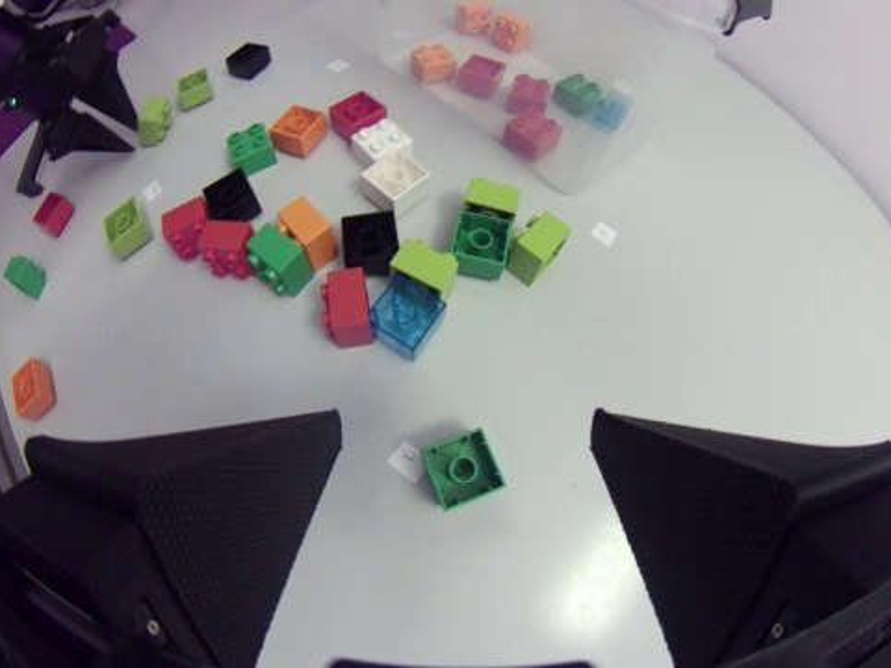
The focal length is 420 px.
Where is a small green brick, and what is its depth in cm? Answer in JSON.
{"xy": [539, 242], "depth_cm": 23.3}
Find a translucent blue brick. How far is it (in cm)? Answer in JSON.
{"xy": [407, 312], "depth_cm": 22.9}
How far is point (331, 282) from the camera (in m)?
0.207
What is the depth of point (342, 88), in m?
0.316
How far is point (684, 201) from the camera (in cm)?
30.9
